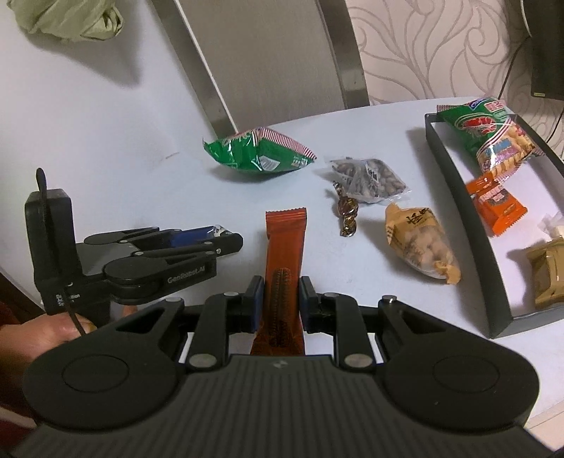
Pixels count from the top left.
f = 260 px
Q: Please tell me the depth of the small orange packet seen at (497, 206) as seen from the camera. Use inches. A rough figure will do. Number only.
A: 8
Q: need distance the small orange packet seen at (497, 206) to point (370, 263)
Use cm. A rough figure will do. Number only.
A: 15
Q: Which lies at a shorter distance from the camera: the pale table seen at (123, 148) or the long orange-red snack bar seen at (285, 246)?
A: long orange-red snack bar
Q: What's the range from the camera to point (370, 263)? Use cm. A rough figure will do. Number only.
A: 23
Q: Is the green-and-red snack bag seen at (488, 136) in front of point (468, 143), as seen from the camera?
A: Yep.
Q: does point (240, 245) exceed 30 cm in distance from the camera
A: Nope.
